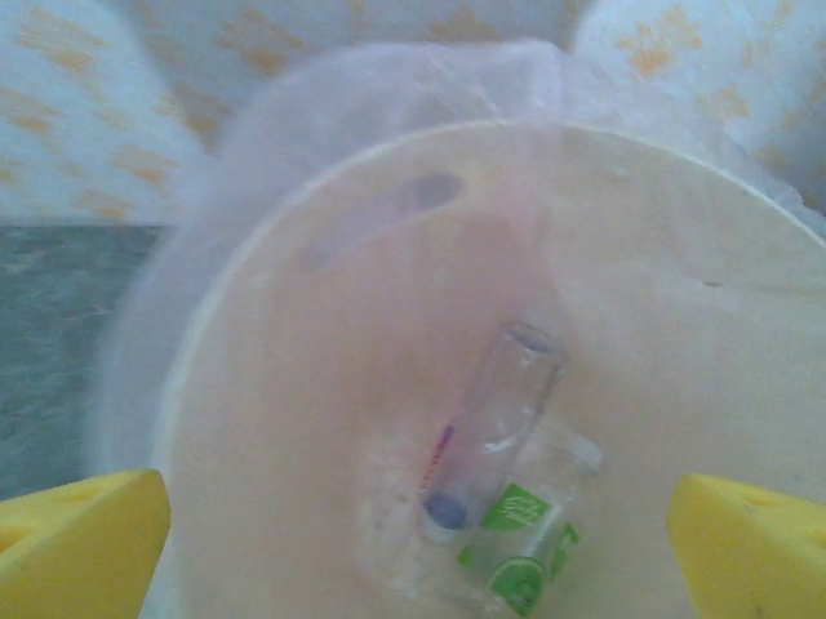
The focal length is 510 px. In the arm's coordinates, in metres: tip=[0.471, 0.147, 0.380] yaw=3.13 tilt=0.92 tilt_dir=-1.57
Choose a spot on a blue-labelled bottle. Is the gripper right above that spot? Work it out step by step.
Blue-labelled bottle: pixel (520, 368)
Where the gripper would land: (426, 544)
Error right in the image ≈ 0.070 m
Error up in the image ≈ 0.116 m
Image right, in the arm's axes = (cos(yaw), sin(yaw)) = (cos(3.13), sin(3.13)) = (-1.000, 0.012)
Image up, in the arm's axes = (-sin(yaw), cos(yaw)) = (-0.012, -1.000)
Move = error right · image right + error up · image up = 0.070 · (-1.000, 0.012) + 0.116 · (-0.012, -1.000) = (-0.071, -0.115) m
Goal = tip + move = (0.471, 0.147) + (-0.071, -0.115) = (0.400, 0.032) m
Distance to move = √((-0.071)² + (-0.115)²) = 0.135 m
Lined up (within 0.02 m)? 0.135 ≥ 0.02, so no
